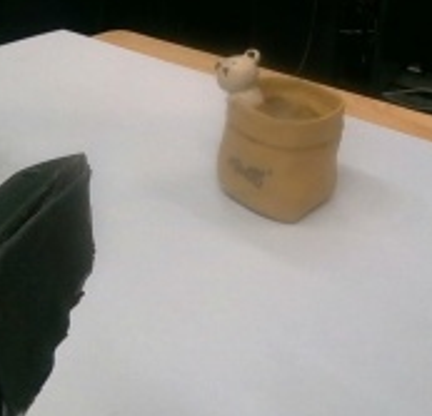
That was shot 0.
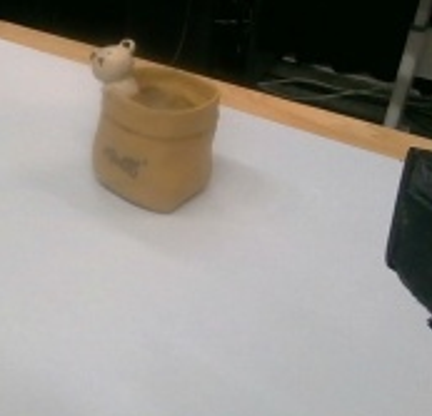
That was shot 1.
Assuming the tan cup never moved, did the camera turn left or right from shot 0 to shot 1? Right.
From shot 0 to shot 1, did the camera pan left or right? Right.
